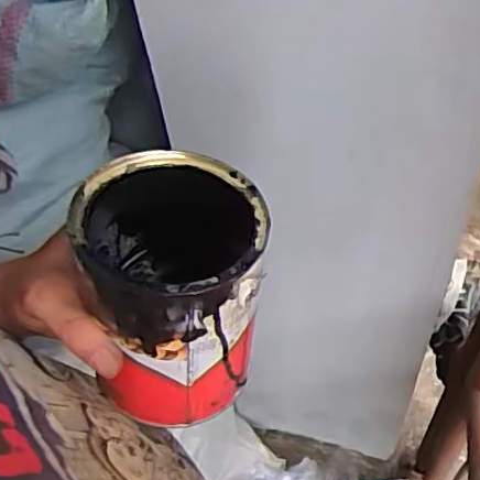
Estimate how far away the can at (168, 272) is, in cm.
38.0
